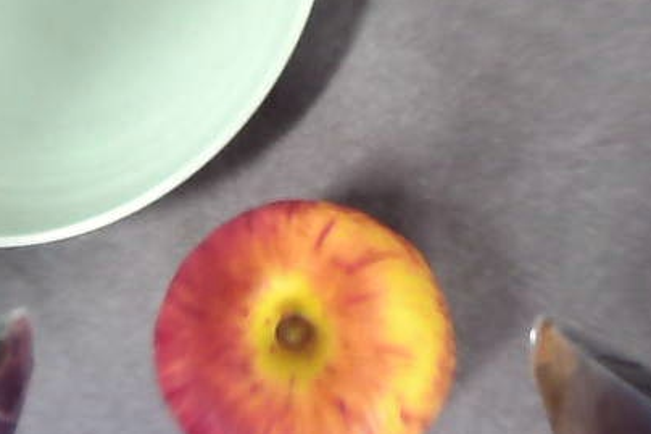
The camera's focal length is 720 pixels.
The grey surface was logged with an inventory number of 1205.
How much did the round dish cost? The photo can't tell me what the dish cost.
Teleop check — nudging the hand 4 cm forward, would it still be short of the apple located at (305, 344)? no
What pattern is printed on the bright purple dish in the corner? The dish is plain pale green.
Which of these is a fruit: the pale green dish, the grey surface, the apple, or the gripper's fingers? Apple
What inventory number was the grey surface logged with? Number 1205
